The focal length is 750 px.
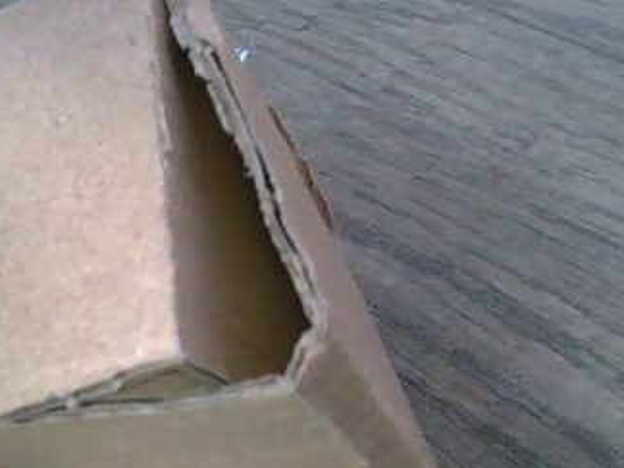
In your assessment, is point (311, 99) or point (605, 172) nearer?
point (605, 172)

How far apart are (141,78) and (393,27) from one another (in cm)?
13.9

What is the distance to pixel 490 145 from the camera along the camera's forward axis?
0.172 metres

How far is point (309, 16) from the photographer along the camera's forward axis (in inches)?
8.19

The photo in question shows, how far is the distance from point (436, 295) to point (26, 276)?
0.107m

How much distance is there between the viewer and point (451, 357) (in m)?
0.149

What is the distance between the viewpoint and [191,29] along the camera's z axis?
7.4 cm

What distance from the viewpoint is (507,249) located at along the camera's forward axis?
15.7 cm

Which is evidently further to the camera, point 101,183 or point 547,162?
point 547,162

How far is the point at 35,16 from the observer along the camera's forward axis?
80 millimetres

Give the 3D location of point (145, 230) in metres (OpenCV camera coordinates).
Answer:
(-0.014, 0.000, 0.060)

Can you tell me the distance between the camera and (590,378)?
0.460ft

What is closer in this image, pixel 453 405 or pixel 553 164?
pixel 453 405

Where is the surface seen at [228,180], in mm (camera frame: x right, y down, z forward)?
(-8, -5, 72)

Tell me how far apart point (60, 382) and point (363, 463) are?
3.5 centimetres

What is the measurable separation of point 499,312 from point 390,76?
2.71 inches

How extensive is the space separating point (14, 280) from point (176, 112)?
0.82 inches

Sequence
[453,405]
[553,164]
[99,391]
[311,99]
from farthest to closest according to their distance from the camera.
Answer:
[311,99]
[553,164]
[453,405]
[99,391]

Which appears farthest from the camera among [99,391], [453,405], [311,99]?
[311,99]

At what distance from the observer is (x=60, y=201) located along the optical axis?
6.5 centimetres

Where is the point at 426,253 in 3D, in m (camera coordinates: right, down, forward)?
(0.024, 0.004, 0.162)

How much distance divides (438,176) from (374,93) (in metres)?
0.030

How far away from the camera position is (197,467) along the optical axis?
0.239 ft
